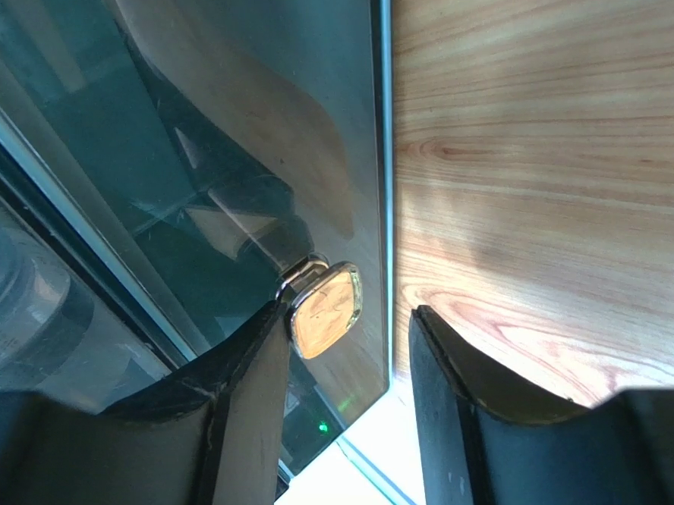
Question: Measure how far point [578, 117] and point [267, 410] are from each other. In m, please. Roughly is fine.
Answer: 0.09 metres

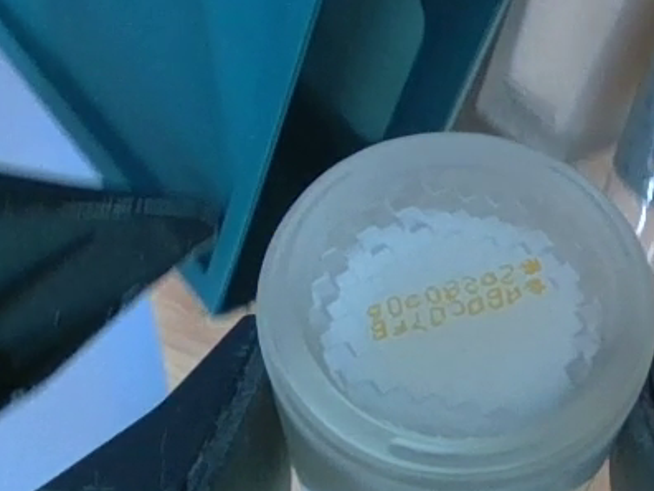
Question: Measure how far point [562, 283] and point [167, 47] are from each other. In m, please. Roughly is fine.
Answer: 0.23 metres

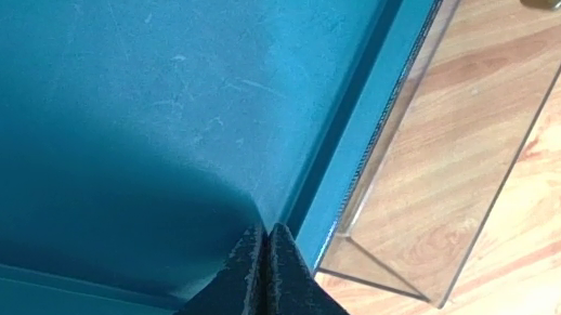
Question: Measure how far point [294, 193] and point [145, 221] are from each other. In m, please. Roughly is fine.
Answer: 0.03 metres

